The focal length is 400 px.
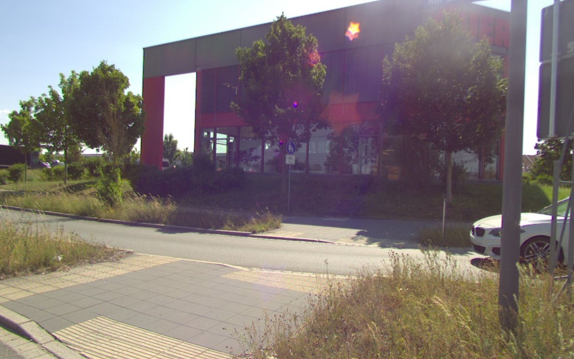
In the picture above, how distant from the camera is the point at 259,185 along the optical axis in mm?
23913

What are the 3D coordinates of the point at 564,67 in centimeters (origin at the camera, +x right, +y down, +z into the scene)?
(310, -122, 469)

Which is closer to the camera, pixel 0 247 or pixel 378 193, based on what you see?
pixel 0 247

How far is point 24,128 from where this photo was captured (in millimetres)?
26795

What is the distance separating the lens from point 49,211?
1599 cm

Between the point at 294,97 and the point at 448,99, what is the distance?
6.77 metres

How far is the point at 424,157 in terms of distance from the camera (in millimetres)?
20642

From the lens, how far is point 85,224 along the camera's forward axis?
43.6 feet

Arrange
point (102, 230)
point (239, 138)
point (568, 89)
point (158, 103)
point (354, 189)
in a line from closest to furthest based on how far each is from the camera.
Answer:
point (568, 89) → point (102, 230) → point (354, 189) → point (239, 138) → point (158, 103)

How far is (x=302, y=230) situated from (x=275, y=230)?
85cm

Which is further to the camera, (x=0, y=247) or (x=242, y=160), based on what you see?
(x=242, y=160)

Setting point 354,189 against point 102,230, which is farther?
point 354,189

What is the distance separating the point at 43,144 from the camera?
2710cm

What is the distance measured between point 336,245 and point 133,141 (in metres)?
19.8

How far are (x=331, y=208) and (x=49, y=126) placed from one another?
2138 centimetres

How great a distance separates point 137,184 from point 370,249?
16636mm

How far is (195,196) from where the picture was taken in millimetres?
22462

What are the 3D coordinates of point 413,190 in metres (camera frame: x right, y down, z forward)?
(6.57, 0.54, 21.28)

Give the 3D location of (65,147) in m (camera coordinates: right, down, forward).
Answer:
(-15.84, -2.20, 27.53)

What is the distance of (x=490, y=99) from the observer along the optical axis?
1584 cm

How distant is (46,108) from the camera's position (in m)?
27.6

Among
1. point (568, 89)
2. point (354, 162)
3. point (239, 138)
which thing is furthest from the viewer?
point (239, 138)

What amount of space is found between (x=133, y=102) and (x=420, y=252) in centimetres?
2200
